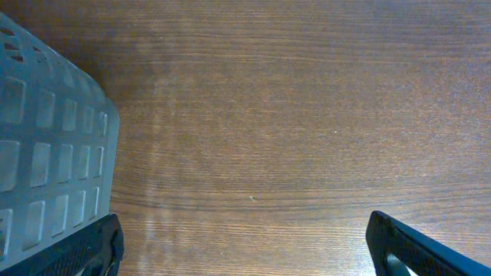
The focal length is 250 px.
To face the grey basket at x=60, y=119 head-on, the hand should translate 12.7 cm to the left and 1.0 cm up.
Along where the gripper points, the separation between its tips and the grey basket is 8.7 cm.
